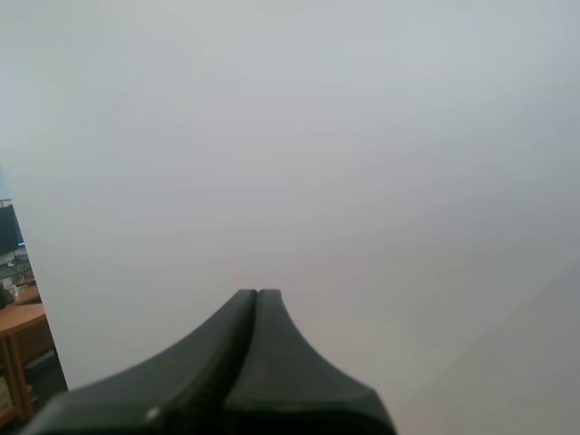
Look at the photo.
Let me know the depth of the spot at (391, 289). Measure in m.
It's 0.496m away.

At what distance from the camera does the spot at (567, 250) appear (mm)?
Its depth is about 459mm.

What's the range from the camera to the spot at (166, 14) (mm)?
Looks like 482mm.

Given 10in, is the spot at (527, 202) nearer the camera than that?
no

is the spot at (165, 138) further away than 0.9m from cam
no

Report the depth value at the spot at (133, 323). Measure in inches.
I'd estimate 21.7in.

